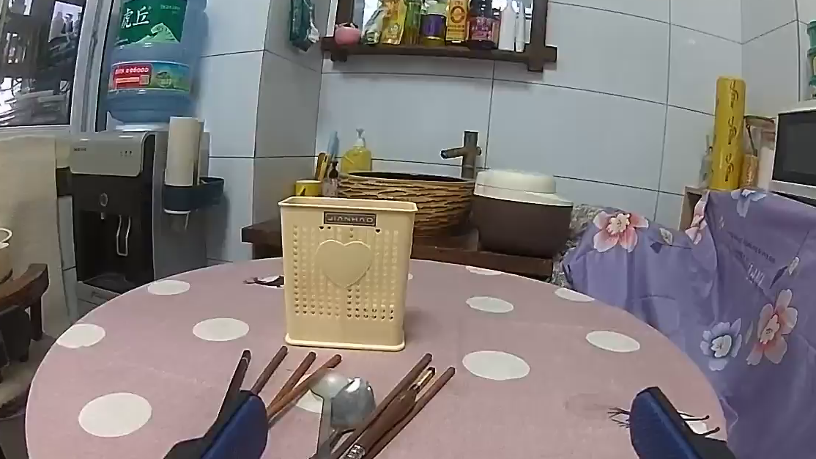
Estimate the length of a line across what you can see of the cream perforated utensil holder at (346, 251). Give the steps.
Real size ≈ 13.1 cm
Opposite edges: (283, 270), (407, 276)
Size in pixels = sqrt((407 - 283)^2 + (276 - 270)^2) = 124 px
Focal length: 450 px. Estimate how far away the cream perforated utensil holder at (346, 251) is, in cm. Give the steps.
Distance = focal length * real size / size in pixels = 450 * 13.1 / 124 = 47.5 cm
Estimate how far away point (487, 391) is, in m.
0.415
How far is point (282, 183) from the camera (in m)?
1.303
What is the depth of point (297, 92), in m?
1.299
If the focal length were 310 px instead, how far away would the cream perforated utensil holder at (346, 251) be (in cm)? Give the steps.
Distance = focal length * real size / size in pixels = 310 * 13.1 / 124 = 32.8 cm
